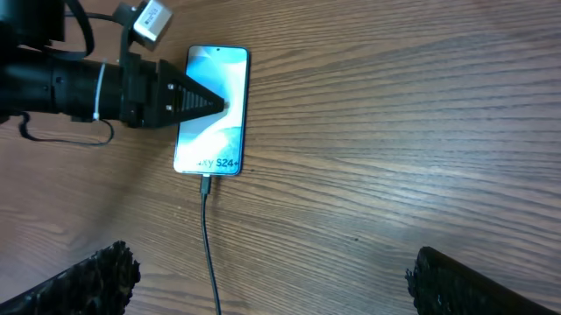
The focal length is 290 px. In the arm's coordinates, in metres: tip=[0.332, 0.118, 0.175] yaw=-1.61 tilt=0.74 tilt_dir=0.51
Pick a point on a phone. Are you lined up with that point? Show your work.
Phone: at (209, 145)
Where the gripper would land, going straight down: (364, 228)
Offset right in the image ≈ -0.173 m
Offset up in the image ≈ 0.090 m
Image right, in the arm's axes = (cos(yaw), sin(yaw)) = (cos(-1.61), sin(-1.61)) = (-0.039, -0.999)
Image up, in the arm's axes = (-sin(yaw), cos(yaw)) = (0.999, -0.039)
Move = offset right × image right + offset up × image up = -0.173 × (-0.039, -0.999) + 0.090 × (0.999, -0.039) = (0.097, 0.169) m
Goal = tip + move = (0.332, 0.118) + (0.097, 0.169) = (0.429, 0.287) m
Length of the move = √(0.097² + 0.169²) = 0.195 m
Lined up (within 0.02 m)? 0.195 ≥ 0.02, so no
